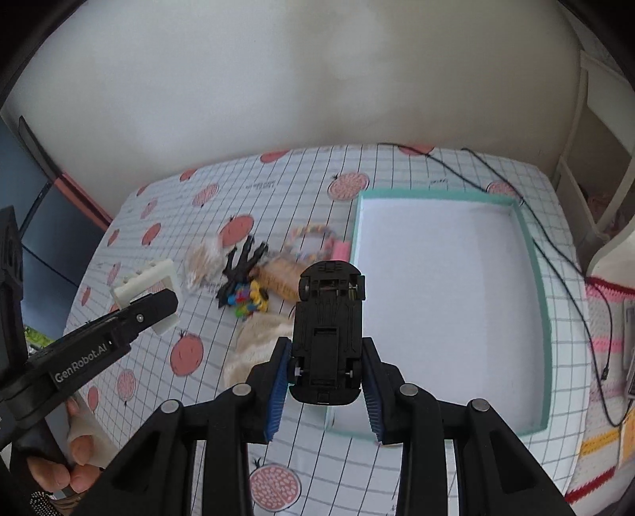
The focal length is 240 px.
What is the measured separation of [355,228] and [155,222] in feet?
1.69

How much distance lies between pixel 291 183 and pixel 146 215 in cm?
47.8

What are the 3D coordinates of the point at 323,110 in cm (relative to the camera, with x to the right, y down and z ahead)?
(0.4, -36.4, 43.0)

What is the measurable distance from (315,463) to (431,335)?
7.10 inches

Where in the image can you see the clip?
(149,284)

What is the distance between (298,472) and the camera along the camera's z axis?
0.651 ft

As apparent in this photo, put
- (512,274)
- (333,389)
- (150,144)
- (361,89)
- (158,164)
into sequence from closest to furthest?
(333,389)
(512,274)
(361,89)
(150,144)
(158,164)

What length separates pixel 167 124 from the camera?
51.1 cm

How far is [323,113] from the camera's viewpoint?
43.9cm

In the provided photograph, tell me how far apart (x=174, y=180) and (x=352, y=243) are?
620mm

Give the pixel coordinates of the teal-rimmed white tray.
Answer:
(532, 258)

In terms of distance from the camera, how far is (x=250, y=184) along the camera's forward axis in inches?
17.47

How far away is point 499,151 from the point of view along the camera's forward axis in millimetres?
365

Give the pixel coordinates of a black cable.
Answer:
[555,268]

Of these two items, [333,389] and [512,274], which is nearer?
[333,389]

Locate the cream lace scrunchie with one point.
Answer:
(254, 345)

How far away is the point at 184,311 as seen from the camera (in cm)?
33.9

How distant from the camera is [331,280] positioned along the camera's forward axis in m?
0.13

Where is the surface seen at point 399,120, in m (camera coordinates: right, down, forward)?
(0.159, -0.330, 0.406)

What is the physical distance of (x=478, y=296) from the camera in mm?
232

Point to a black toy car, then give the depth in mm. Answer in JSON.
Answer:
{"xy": [328, 330], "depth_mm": 111}

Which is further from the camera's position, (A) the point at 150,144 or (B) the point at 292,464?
(A) the point at 150,144
